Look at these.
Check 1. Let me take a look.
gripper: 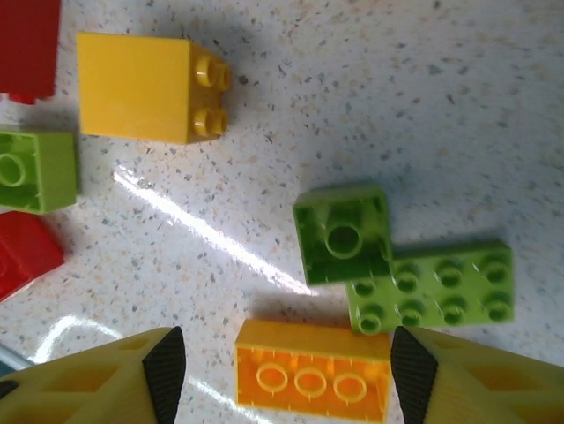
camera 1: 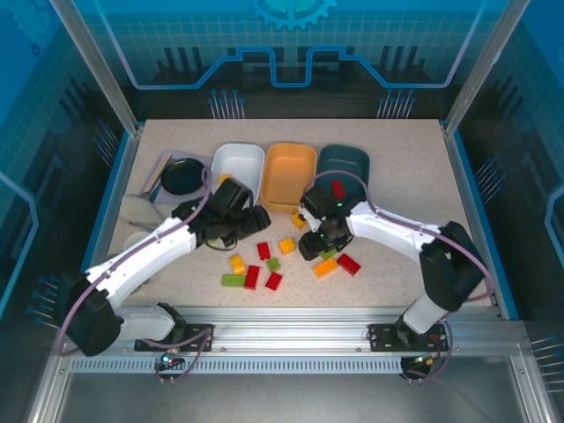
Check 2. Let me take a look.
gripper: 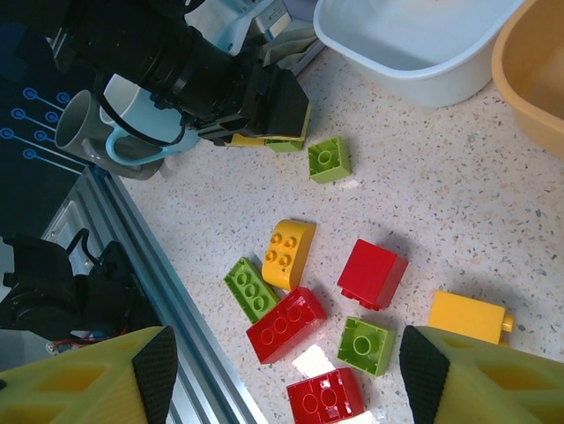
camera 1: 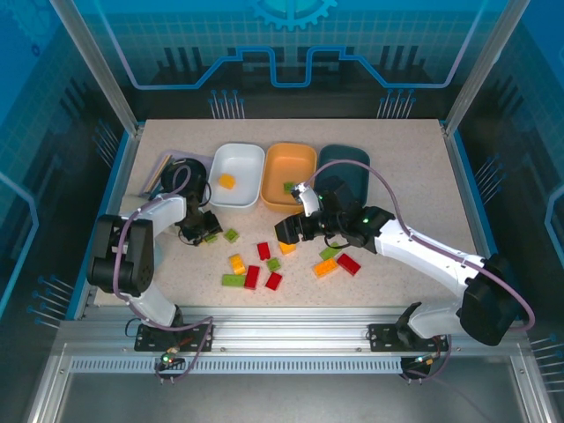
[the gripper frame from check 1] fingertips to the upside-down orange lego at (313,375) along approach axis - 3 centimeters.
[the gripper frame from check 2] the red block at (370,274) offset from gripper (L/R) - 6 centimeters right.
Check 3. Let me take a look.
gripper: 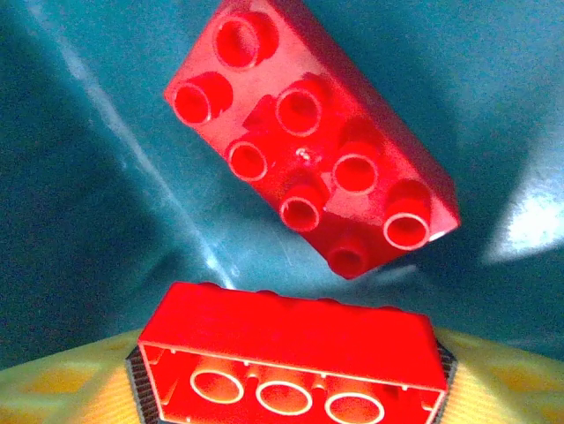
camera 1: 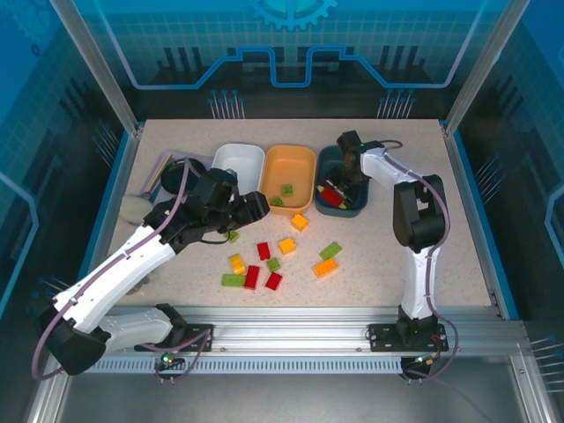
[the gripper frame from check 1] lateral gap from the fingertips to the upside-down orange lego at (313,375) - 1 centimeter right.
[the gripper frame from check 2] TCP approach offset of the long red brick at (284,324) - 14 centimeters.
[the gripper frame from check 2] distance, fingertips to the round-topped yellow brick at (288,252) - 21 centimeters.
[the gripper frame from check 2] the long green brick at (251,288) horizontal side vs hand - Left.
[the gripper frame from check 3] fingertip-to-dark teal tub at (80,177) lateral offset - 6 centimeters left.
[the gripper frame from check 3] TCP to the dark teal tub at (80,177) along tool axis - 3 centimeters.
